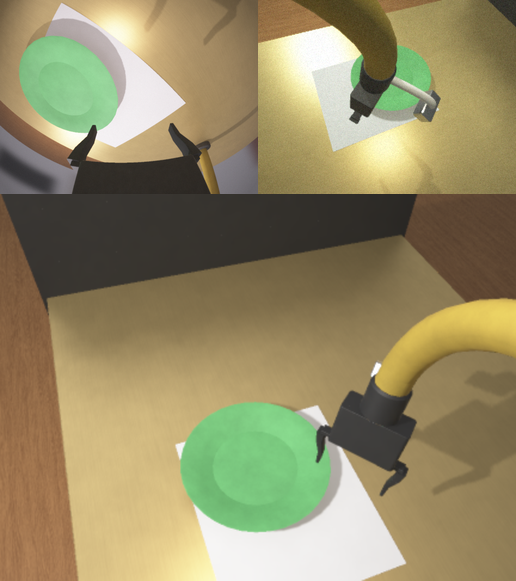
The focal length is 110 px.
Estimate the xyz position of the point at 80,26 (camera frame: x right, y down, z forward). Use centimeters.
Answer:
(-7.6, -10.9, 13.7)

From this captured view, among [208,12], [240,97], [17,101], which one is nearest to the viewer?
[208,12]

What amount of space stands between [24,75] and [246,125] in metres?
0.862

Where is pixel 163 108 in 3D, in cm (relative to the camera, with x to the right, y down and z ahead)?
(7.6, 2.4, 23.8)

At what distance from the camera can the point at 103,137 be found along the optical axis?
1.032ft

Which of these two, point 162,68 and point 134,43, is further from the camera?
point 162,68

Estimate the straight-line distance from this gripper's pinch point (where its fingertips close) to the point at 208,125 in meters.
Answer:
0.299

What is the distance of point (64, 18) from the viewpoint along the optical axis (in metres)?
0.126

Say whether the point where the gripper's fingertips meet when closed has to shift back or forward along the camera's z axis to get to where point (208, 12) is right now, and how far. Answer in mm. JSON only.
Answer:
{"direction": "back", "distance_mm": 24}

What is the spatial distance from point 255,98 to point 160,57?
0.417 meters

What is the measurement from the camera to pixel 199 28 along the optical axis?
0.439ft

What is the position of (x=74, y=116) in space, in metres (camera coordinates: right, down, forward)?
(-0.137, 0.049, 0.254)

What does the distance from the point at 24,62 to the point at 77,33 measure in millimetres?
132

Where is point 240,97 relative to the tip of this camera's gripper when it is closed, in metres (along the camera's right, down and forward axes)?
(0.334, -0.038, 0.081)

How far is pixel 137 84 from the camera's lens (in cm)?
20.2

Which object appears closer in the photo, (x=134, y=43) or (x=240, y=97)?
(x=134, y=43)

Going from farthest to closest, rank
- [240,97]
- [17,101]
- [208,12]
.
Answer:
[17,101] > [240,97] > [208,12]

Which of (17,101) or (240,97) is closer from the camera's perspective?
(240,97)

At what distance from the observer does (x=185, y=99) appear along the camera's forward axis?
0.737 ft

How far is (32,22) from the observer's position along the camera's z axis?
11.8 cm

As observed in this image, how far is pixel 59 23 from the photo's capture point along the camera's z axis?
0.130 m

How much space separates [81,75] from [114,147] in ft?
0.906

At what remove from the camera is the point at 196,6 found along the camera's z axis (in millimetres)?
111

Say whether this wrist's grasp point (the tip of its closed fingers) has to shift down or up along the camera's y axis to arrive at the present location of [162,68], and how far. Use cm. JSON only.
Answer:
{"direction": "up", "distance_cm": 9.0}

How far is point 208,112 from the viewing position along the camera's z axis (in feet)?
0.821

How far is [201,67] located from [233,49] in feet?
0.307

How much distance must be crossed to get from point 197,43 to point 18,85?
431 millimetres
